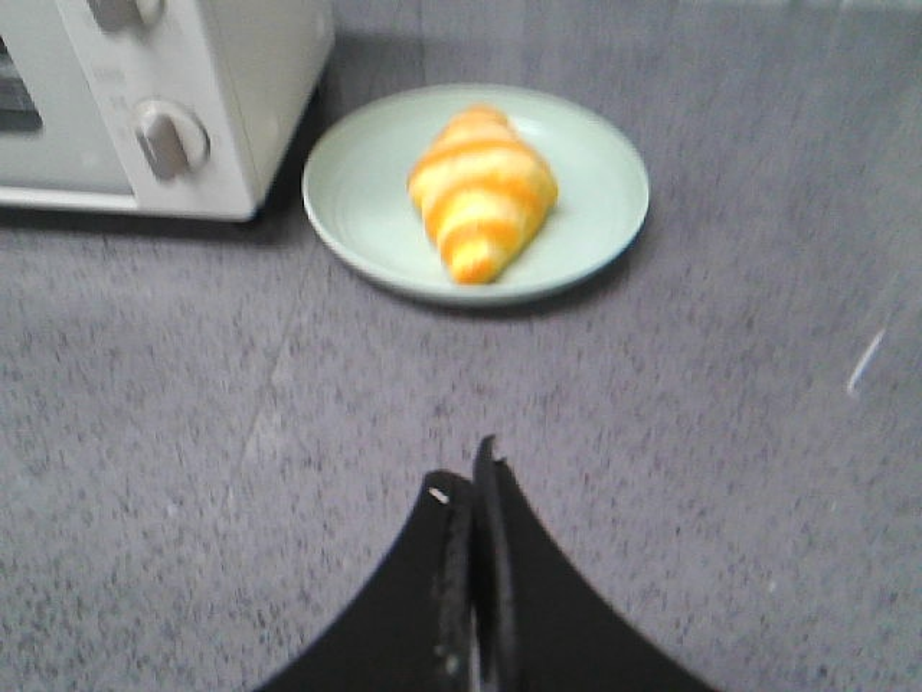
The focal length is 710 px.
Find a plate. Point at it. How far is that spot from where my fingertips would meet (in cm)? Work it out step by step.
Where the fingertips would meet: at (474, 524), depth ~ 11.7 cm
Plate: at (363, 215), depth ~ 41.7 cm
Forward = object depth - fingertip depth = 41.7 - 11.7 = 30.0 cm
Right of the fingertips ~ -5.7 cm
Down from the fingertips ~ -9.9 cm
Straight-line distance = sqrt(forward**2 + right**2 + down**2) = sqrt(30.0**2 + (-5.7)**2 + (-9.9)**2) = 32.1 cm
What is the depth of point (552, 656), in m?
0.065
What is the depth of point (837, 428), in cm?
32.4
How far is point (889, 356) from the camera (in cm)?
35.2
